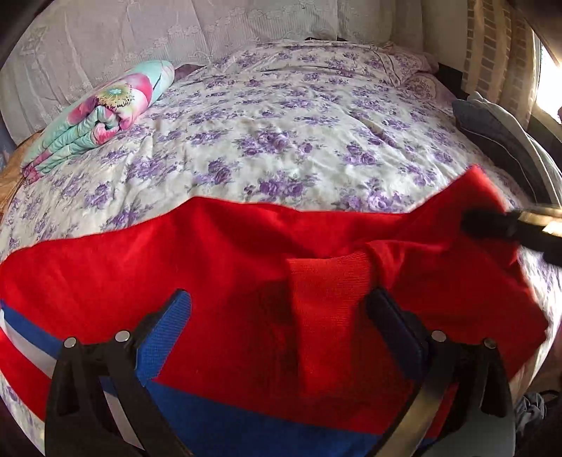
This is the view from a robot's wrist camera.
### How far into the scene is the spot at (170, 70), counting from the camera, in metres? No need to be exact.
Roughly 0.50 metres.

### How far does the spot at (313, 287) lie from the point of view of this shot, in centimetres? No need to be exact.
Approximately 11 centimetres.

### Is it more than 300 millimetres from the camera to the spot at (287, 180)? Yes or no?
no

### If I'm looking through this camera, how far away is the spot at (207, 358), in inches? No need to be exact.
Roughly 4 inches.

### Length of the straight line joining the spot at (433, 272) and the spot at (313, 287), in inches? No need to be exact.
approx 3 inches

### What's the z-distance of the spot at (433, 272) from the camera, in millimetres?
Roughly 111 millimetres from the viewpoint.

